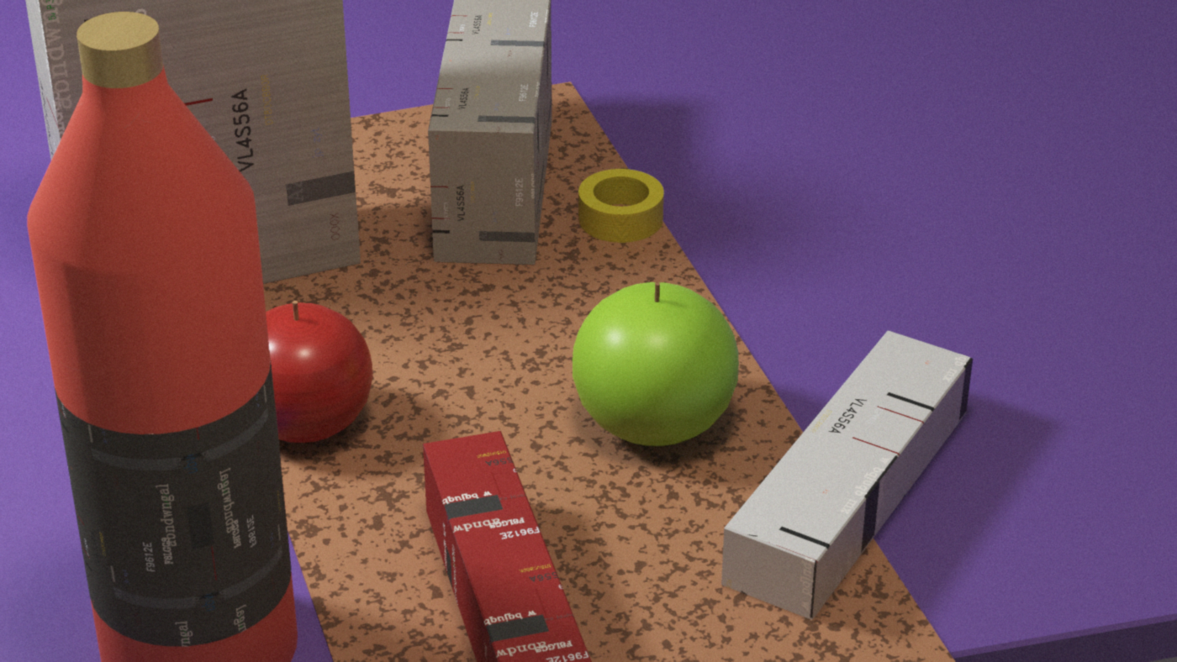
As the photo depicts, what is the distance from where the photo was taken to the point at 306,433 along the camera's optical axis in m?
1.117

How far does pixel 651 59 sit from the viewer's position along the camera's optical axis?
1.467m

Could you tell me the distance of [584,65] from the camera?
4.788 ft

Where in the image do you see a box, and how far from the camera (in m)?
(491, 132), 1.222 m

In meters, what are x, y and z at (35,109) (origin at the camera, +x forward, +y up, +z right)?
(1.413, 0.137, -0.342)

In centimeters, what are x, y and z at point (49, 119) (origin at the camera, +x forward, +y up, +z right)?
(119.3, 11.1, -28.2)

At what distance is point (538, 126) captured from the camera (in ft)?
4.148

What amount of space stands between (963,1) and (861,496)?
0.577m

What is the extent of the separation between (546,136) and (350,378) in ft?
0.944

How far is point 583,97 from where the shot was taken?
4.683 feet

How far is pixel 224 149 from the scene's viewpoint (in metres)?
1.200

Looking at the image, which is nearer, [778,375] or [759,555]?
[759,555]

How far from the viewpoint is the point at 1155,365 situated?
1.201m

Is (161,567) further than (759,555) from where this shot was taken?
No

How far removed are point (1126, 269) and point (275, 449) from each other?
1.776ft

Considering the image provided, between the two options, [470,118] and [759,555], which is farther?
[470,118]

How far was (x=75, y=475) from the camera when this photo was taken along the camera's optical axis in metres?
0.939

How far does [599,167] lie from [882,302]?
0.206 m
